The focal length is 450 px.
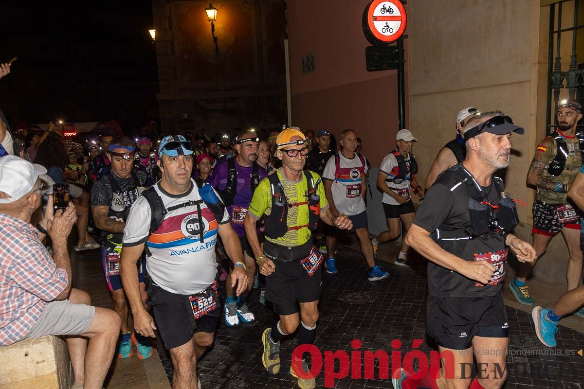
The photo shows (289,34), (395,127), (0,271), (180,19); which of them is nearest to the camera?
(0,271)

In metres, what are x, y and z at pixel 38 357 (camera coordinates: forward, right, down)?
(3.18, -1.80, 1.16)

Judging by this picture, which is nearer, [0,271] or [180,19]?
[0,271]

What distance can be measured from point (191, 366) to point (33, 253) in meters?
1.55

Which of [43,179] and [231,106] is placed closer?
[43,179]

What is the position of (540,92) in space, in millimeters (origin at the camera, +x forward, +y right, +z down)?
(6574, 3652, -1506)

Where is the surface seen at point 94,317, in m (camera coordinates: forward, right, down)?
(3.44, -1.52, 0.95)

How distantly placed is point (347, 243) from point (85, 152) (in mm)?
12732

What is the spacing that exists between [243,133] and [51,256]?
9.54 ft

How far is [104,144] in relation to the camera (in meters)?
8.16

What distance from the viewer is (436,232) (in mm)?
3395

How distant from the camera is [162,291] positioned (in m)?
3.73

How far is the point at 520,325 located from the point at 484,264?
9.56 feet

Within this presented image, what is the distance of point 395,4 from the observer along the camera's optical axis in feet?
27.9

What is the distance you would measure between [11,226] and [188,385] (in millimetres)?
1799

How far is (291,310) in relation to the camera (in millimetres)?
4383

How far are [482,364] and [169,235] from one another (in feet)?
8.65

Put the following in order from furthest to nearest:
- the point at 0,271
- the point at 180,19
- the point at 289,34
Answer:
the point at 180,19
the point at 289,34
the point at 0,271

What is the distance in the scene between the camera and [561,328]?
5.20 m

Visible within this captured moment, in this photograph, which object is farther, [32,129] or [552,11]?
[32,129]

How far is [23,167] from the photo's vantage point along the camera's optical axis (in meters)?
2.96

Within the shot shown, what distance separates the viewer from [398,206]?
303 inches

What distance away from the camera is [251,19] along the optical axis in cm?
2219
